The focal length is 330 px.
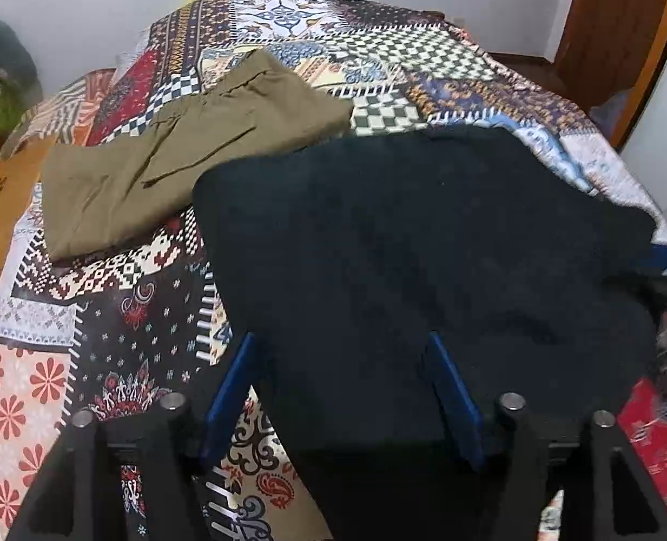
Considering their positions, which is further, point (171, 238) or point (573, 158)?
point (573, 158)

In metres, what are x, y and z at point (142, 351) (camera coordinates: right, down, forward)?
(-0.129, 0.056, 0.194)

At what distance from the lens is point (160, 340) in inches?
7.49

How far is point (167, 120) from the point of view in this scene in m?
0.313

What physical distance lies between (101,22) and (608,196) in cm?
167.7

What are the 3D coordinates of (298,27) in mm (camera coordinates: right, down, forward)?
(-67, -438, 484)

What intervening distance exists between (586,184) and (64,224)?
55.2 centimetres

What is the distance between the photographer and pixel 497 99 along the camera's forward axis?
0.369 m

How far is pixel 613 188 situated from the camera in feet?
0.898

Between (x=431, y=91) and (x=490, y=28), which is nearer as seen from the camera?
(x=431, y=91)

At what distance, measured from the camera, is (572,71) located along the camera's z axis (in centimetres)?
144.4

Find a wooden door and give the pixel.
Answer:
[623,1]

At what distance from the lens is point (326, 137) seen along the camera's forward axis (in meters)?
0.259

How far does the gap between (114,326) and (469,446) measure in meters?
0.247

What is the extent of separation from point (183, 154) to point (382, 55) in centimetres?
30.7

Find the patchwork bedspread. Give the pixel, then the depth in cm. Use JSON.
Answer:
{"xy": [125, 336], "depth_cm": 20.5}

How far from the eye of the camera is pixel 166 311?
0.657ft

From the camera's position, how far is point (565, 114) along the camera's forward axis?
33.6 cm

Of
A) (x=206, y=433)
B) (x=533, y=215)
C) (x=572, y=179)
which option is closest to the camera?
(x=206, y=433)
